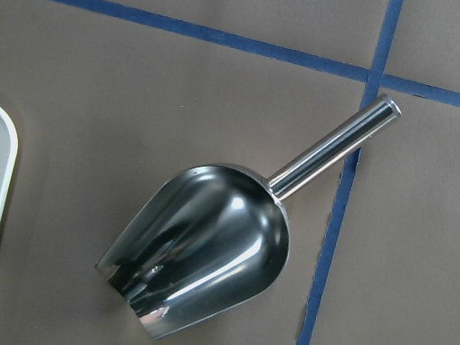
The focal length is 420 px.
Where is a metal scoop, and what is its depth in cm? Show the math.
Pixel: (203, 243)
Edge pixels: (129, 303), (392, 99)
Span in pixels = √((392 - 129)² + (303 - 99)²) = 333 px
Actual span ≈ 23.9 cm
Depth = focal length × actual span / span in pixels = 420 × 23.9 / 333 = 30.1 cm
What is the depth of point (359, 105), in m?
0.312
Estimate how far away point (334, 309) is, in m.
0.320
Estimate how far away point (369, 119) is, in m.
0.257
